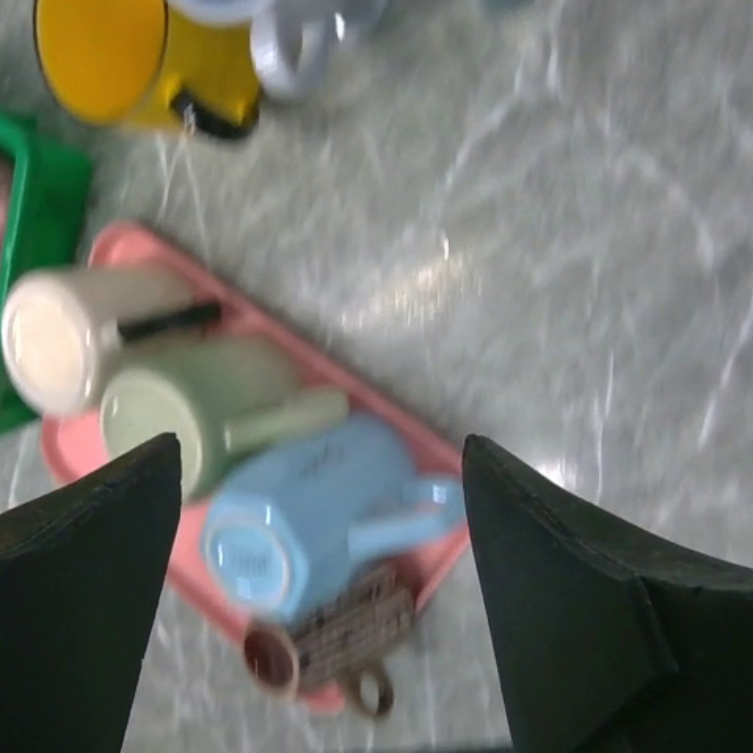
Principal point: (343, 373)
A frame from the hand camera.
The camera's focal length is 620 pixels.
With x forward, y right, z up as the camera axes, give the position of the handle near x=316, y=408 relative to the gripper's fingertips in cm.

(17.3, -0.9, 0.0)

